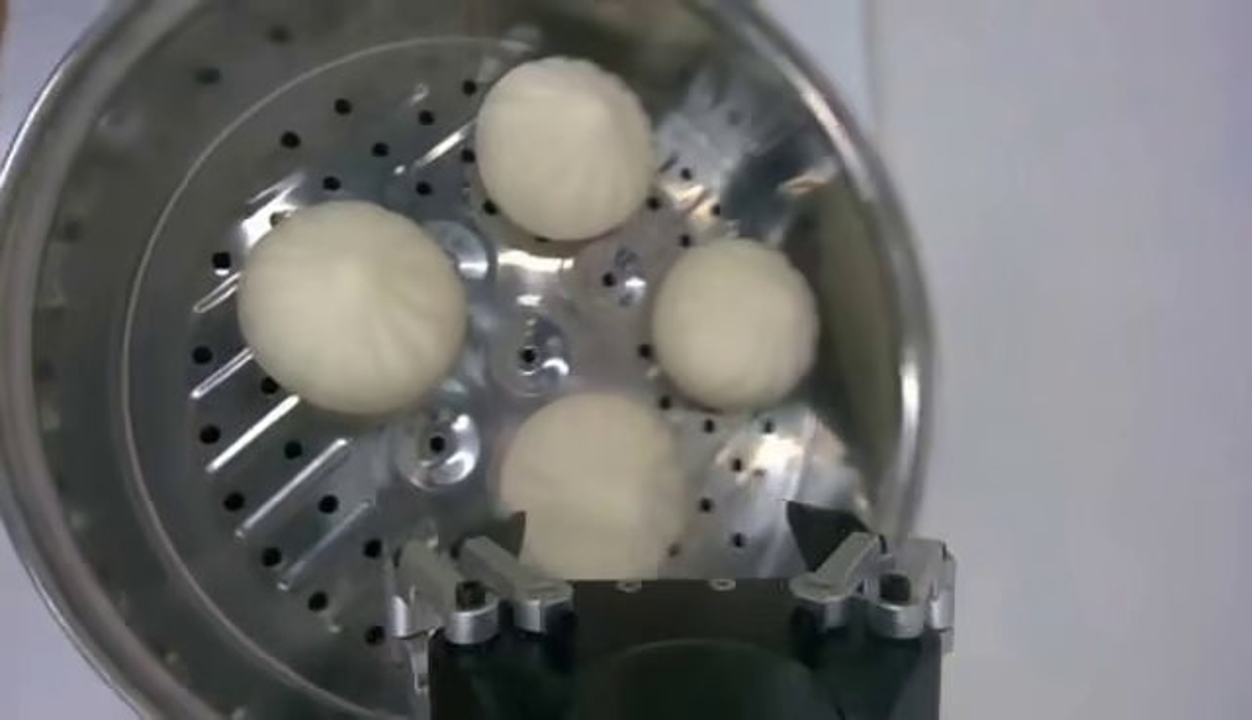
4 cm of clearance, enough for the buns? Answer: no
depth from camera for the buns
(Unit: centimetres) Roughly is fine. Answer: approximately 25 cm
